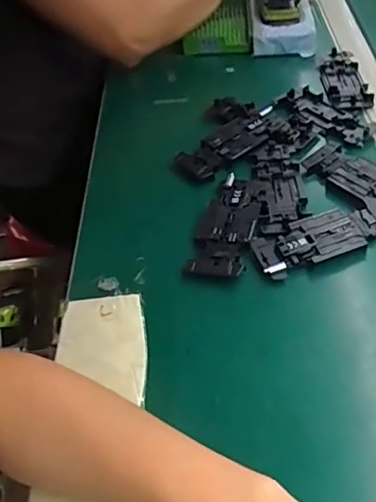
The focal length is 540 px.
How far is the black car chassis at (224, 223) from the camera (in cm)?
47.3
